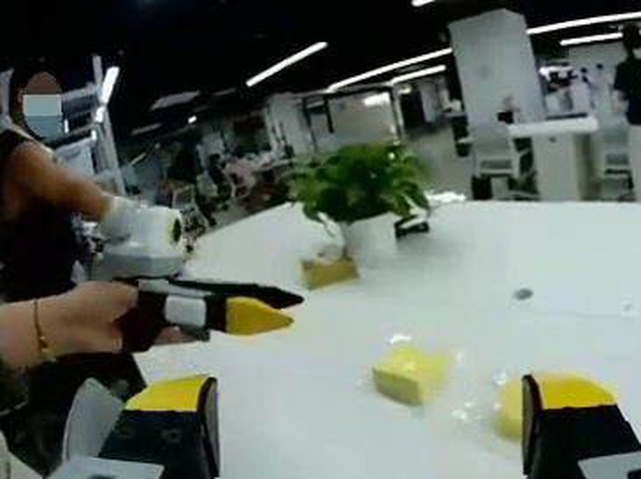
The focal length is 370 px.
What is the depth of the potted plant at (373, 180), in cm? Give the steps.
Actual size ~ 26.7 cm
Opposite edges: (335, 222), (404, 147)
Size in the image = sqrt((404 - 335)**2 + (222 - 147)**2) = 102 px
Depth = focal length * actual size / size in the image = 370 * 26.7 / 102 = 96.9 cm
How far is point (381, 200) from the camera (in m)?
0.91
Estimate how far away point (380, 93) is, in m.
5.85
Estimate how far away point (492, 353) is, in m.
0.52
